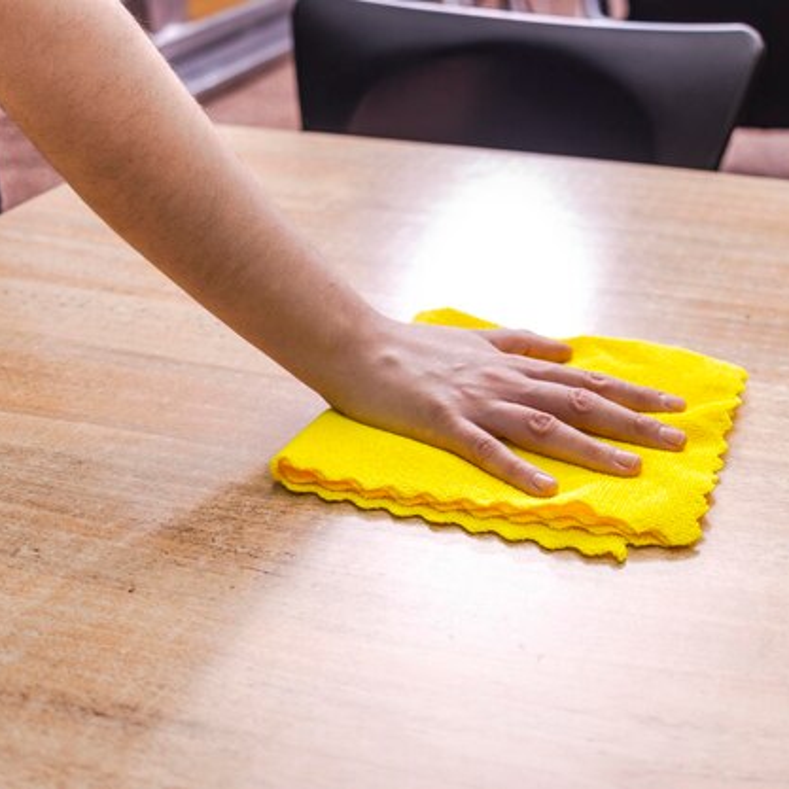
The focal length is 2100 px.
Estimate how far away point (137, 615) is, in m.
0.894
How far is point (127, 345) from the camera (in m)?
1.107
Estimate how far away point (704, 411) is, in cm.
103.4
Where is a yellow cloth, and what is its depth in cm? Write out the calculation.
Position in the image: (581, 492)
Edge pixels: (279, 481), (725, 447)
Size in the image = sqrt((725 - 279)^2 + (481 - 447)^2) = 447 px
True size: about 21.0 cm
Distance = focal length * true size / size in the image = 2100 * 21.0 / 447 = 98.7 cm
